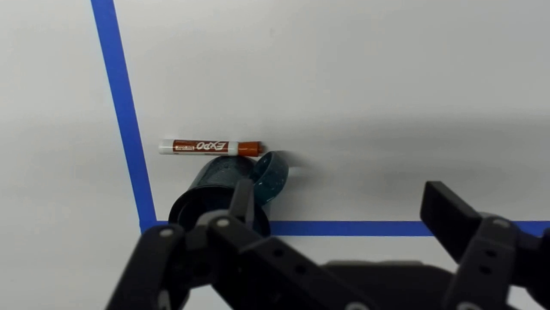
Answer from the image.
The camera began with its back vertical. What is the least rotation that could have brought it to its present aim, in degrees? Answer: 68 degrees
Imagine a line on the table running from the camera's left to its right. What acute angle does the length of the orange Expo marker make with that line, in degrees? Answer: 2 degrees
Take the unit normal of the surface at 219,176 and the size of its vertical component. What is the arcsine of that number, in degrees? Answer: 5 degrees
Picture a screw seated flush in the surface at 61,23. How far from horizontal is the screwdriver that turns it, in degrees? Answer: 90 degrees
